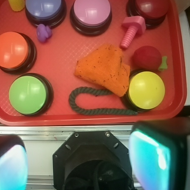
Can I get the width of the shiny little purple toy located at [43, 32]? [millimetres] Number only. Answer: 29
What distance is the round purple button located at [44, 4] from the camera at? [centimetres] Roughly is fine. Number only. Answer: 26
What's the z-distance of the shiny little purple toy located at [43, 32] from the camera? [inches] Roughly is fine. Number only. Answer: 11
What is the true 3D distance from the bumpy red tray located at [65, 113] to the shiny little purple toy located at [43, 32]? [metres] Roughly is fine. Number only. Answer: 0.17
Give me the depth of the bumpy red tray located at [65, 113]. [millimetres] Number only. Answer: 289
